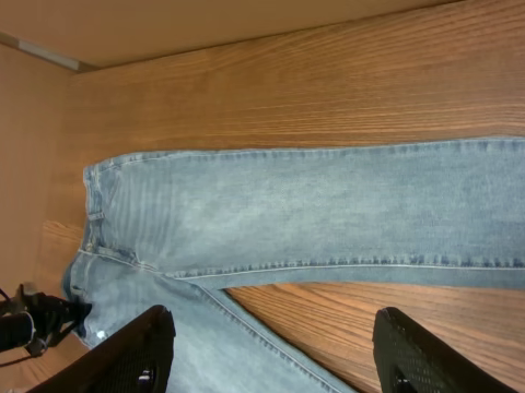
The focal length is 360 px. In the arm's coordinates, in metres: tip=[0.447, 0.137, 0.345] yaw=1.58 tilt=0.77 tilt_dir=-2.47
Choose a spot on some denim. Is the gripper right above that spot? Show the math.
Denim: at (492, 213)
Where the gripper would land: (438, 268)
Gap right in the picture ~ 0.057 m
Gap up in the picture ~ 0.059 m
Picture right, in the arm's axes = (cos(yaw), sin(yaw)) = (cos(1.58), sin(1.58)) = (-0.009, 1.000)
Picture up, in the arm's axes = (-sin(yaw), cos(yaw)) = (-1.000, -0.009)
Move = gap right * picture right + gap up * picture up = 0.057 * (-0.009, 1.000) + 0.059 * (-1.000, -0.009) = (-0.060, 0.056) m
New position = tip + move = (0.447, 0.137) + (-0.060, 0.056) = (0.387, 0.193) m
Distance to move = sqrt((-0.060)**2 + 0.056**2) = 0.082 m
Lined up (within 0.02 m)? 0.082 >= 0.02, so no
